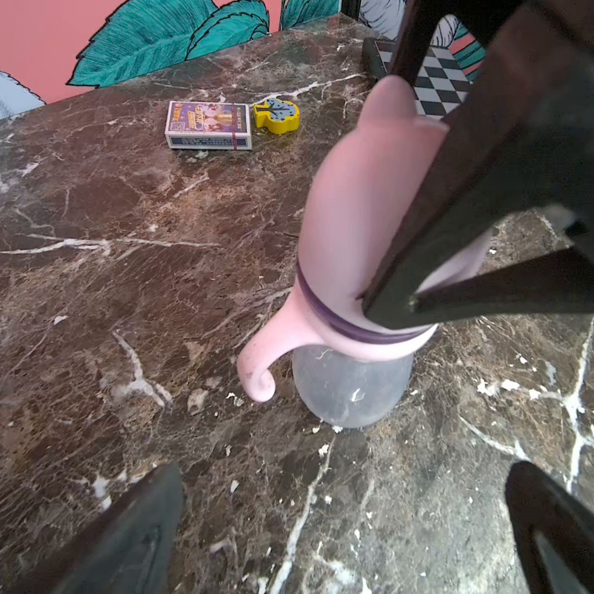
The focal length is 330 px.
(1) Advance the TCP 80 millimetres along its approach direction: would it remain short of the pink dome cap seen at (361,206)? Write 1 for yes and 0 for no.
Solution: 0
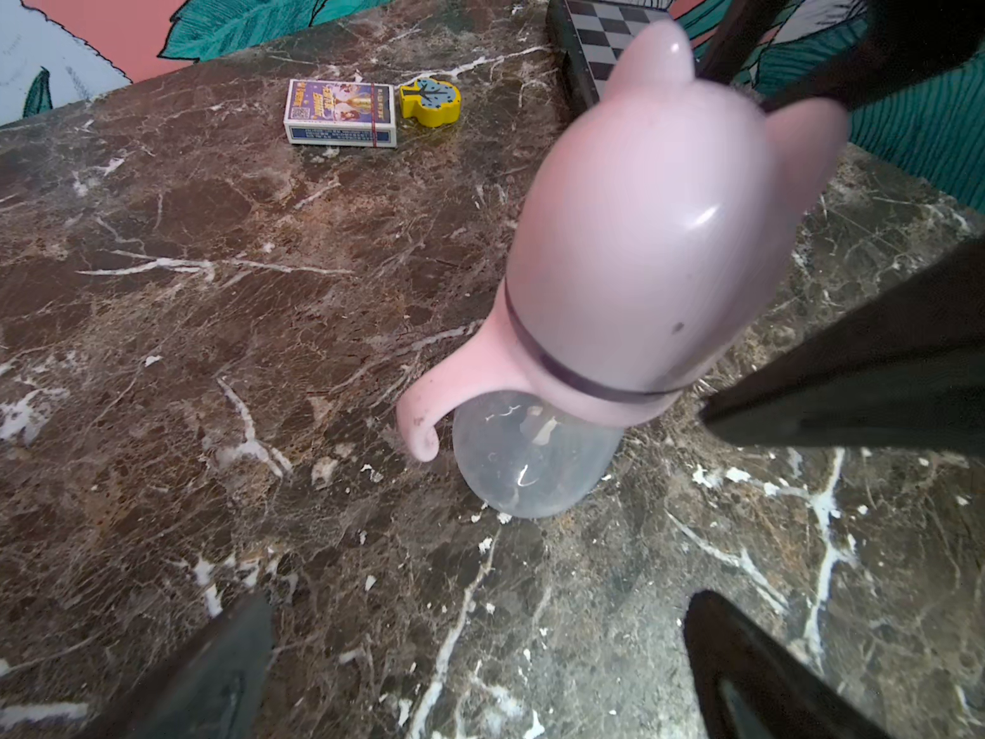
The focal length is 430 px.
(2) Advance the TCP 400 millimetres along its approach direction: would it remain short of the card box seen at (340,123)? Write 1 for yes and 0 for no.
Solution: 0
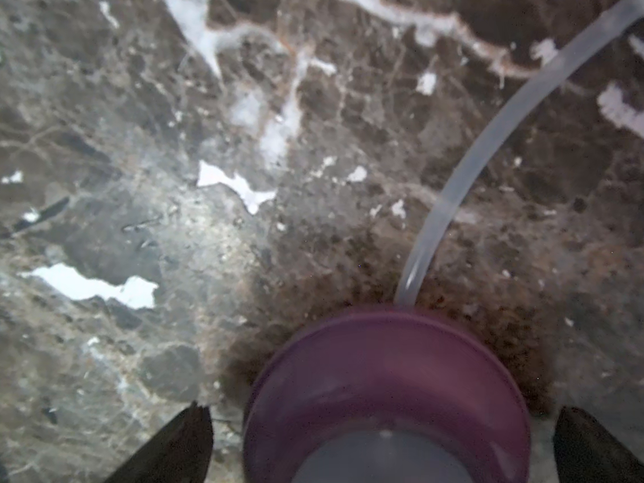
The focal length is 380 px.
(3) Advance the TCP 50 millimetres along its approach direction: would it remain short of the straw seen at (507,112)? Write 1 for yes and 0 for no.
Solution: 0
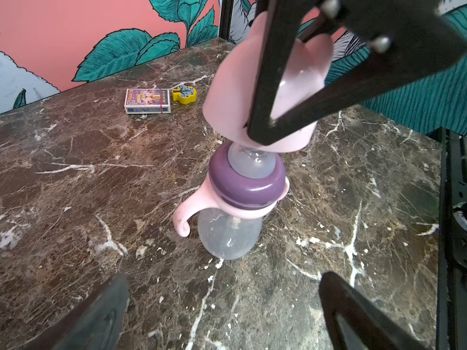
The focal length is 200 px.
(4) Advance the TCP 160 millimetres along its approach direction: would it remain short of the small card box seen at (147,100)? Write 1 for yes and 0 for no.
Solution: 1
